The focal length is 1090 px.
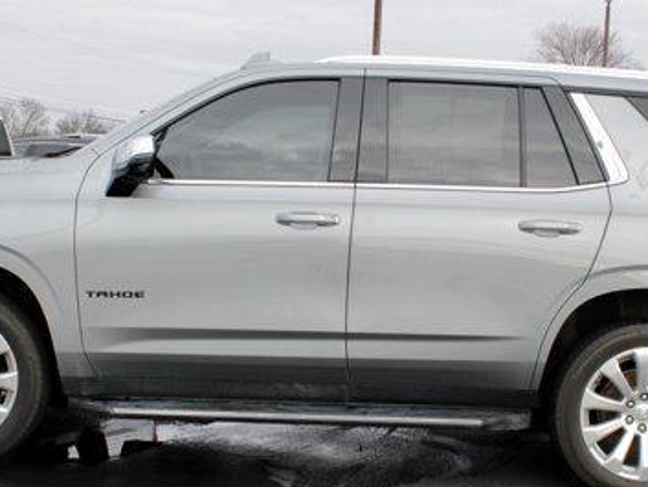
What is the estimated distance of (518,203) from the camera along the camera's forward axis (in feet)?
15.5

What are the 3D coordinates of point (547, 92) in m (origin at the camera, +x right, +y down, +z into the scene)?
(1.01, -0.68, 4.92)

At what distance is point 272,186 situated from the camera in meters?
4.76

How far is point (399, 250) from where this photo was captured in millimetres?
4669

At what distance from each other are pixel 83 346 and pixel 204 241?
0.72 metres

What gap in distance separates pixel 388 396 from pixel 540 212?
1.05m

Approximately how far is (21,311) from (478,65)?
92.9 inches

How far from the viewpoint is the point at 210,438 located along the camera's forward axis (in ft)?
18.7

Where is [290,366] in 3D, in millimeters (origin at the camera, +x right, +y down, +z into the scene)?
(-144, 535, 4760)

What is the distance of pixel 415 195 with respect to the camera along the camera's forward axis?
15.5 feet

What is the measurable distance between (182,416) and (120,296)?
1.92ft

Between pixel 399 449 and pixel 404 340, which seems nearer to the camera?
pixel 404 340

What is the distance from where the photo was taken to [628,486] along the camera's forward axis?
15.8 ft

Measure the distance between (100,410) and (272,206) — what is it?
3.88 feet

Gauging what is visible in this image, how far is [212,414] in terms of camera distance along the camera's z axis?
468cm

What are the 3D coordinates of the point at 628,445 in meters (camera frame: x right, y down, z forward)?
(1.34, 0.89, 4.80)

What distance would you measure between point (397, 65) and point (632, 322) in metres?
1.57

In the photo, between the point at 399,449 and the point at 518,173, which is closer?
the point at 518,173

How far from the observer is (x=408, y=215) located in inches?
185

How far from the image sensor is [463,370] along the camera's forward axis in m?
4.74
